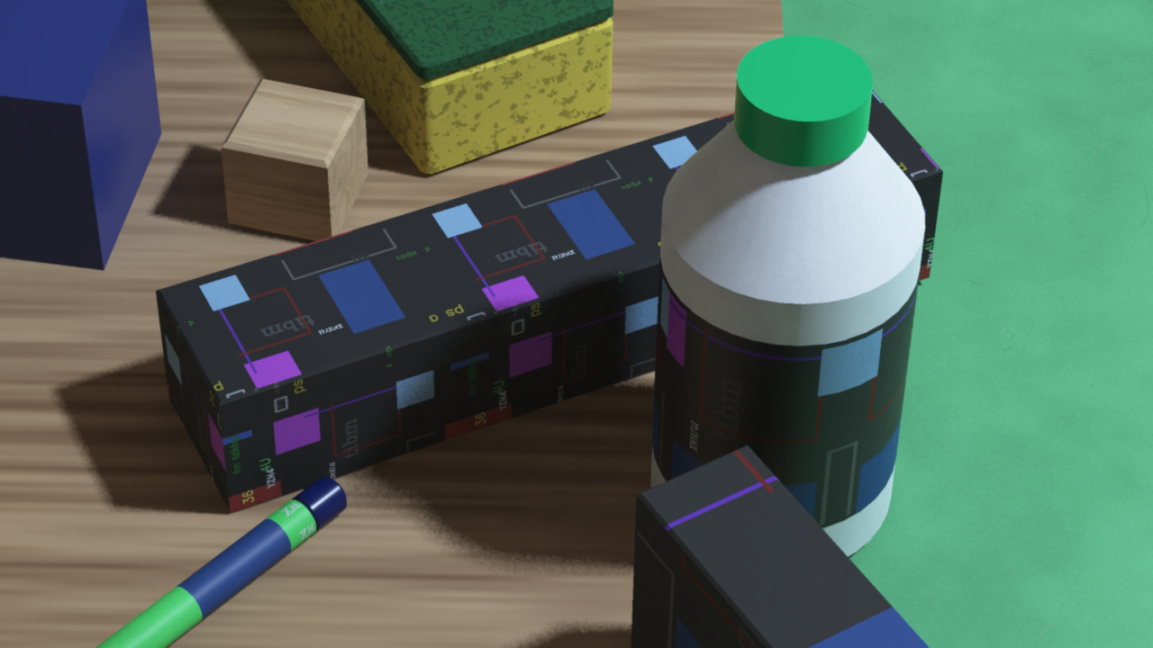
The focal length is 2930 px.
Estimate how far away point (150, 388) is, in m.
0.76
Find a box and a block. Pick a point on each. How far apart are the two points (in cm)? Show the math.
Box: at (440, 317), depth ≈ 72.3 cm
Block: at (295, 160), depth ≈ 78.0 cm
Gap across the image ≈ 5.9 cm
Depth gap = 78.0 - 72.3 = 5.7 cm
Total distance = √(gap across the image² + depth gap²) = √(5.9² + 5.7²) = 8.2 cm
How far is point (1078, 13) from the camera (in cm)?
88.0
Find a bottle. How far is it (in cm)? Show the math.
Location: (791, 290)
Edges: (660, 274), (914, 306)
Span in pixels = √((914 - 660)² + (306 - 274)²) = 256 px
Physical span ≈ 5.9 cm
Distance = focal length · physical span / span in pixels = 2930 · 5.9 / 256 = 67.5 cm
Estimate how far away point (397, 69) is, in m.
0.81
